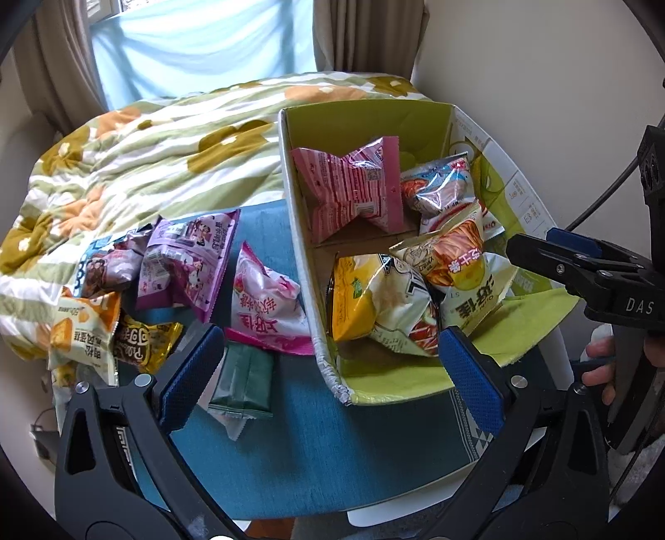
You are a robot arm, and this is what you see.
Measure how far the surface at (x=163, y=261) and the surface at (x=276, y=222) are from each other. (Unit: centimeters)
about 16.7 cm
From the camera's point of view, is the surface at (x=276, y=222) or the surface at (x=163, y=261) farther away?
the surface at (x=276, y=222)
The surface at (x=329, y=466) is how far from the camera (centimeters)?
about 20.0 cm
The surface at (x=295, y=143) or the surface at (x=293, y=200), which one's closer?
the surface at (x=293, y=200)
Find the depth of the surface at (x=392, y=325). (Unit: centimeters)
about 21.1 cm
